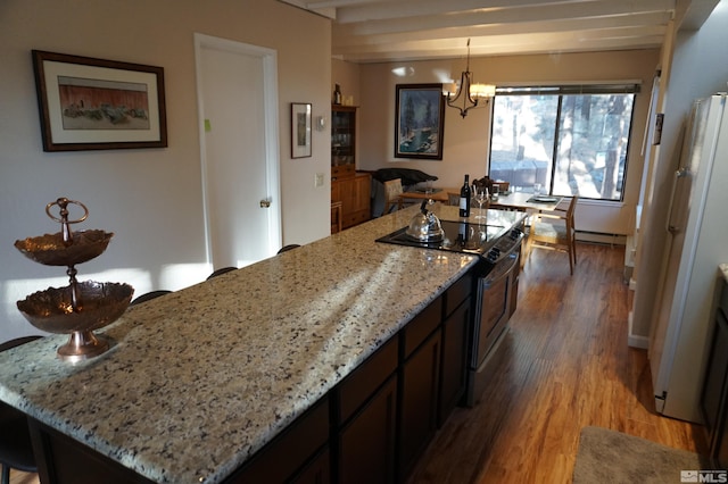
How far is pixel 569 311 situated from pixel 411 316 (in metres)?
3.10

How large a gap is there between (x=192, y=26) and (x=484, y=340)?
2.78m

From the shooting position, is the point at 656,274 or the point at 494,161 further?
the point at 494,161

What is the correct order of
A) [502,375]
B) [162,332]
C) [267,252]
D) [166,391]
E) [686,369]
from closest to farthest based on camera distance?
[166,391], [162,332], [686,369], [502,375], [267,252]

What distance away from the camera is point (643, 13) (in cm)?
389

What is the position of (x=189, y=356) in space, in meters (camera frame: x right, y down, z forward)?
(-0.51, 0.33, 1.40)

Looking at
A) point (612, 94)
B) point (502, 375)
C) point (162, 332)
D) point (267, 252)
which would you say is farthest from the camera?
point (612, 94)

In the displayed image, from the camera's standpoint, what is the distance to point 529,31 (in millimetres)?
4824

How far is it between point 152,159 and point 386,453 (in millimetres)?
2329

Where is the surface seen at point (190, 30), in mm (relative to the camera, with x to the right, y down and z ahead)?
(-1161, -1419, 3205)

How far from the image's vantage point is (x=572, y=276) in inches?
211

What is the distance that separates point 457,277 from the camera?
2.22m

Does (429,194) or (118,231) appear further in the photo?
(429,194)

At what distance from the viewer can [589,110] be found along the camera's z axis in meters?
6.62

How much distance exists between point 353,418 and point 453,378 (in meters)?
1.17

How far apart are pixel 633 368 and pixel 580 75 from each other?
180 inches

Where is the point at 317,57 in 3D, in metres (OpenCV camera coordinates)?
(-0.43, -1.73, 4.49)

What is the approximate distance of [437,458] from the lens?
237cm

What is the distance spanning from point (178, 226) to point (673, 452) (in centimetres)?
321

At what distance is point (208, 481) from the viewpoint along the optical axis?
0.93m

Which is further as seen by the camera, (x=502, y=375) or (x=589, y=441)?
(x=502, y=375)

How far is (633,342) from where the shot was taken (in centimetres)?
362

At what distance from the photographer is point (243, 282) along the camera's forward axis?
208 centimetres
